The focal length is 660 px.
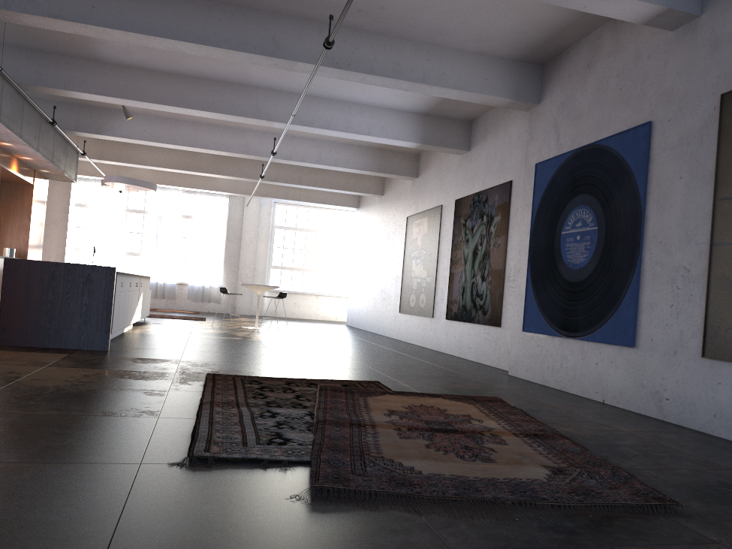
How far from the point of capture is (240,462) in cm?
321

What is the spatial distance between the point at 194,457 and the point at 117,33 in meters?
5.78

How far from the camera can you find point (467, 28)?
24.7ft

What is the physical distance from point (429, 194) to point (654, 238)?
24.7 feet

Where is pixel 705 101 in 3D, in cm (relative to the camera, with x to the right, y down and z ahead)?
(282, -144, 542)

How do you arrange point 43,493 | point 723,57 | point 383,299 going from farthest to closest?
point 383,299 → point 723,57 → point 43,493

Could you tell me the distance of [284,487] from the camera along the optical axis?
112 inches

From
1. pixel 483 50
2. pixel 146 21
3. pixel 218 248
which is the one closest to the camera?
pixel 146 21

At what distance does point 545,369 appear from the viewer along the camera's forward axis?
7604 millimetres

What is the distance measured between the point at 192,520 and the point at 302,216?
20234 millimetres

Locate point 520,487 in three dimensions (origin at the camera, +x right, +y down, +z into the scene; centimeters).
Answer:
(71, 98, 300)

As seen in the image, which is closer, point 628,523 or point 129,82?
point 628,523

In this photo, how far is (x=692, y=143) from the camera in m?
5.53

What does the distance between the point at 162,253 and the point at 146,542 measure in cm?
1974

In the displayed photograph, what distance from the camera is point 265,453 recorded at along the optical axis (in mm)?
3313

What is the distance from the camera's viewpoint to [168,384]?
5.54m

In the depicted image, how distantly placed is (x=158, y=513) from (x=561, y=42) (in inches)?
275

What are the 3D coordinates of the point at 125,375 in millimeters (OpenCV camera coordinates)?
(-2075, 876, 5830)

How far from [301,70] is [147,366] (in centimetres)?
386

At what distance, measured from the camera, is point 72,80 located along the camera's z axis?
32.4 ft

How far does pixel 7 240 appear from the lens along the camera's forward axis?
12.6 m

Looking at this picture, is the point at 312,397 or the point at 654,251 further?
the point at 654,251

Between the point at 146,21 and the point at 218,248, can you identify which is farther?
the point at 218,248
